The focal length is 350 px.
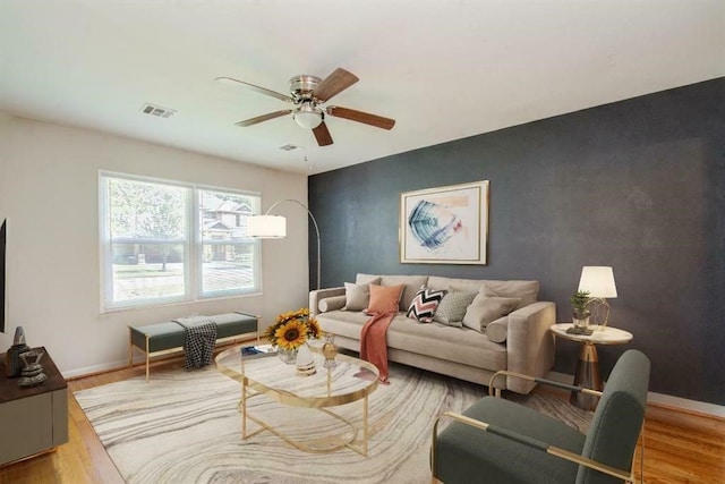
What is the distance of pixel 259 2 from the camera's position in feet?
5.87

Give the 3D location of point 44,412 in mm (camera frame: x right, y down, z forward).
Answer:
(-1958, 1047, 2172)

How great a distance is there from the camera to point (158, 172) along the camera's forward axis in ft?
13.6

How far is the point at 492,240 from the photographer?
3855 mm

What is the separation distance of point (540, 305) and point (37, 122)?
16.4ft

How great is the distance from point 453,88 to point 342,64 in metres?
0.93

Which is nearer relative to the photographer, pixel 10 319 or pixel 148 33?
pixel 148 33

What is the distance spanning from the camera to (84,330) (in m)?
3.63

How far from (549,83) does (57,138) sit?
4.52 metres

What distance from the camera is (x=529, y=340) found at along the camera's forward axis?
2.74 meters

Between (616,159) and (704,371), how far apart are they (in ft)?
5.92

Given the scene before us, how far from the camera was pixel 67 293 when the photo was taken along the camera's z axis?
353 centimetres

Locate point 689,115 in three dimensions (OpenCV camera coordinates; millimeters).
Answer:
(2566, -996, 2768)

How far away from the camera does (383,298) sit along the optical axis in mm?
4051

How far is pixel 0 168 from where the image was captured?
3184 millimetres

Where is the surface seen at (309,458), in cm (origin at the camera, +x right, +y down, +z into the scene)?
(-33, 134, 218)

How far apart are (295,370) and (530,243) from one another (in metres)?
2.60

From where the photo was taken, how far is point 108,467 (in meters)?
2.12

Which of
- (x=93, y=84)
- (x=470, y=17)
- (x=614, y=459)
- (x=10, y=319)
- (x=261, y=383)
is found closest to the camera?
(x=614, y=459)

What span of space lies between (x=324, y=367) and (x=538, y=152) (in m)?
2.89

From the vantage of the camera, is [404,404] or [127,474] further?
[404,404]

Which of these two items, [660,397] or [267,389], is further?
[660,397]

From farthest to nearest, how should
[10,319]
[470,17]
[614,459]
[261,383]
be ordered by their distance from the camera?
[10,319] > [261,383] > [470,17] > [614,459]
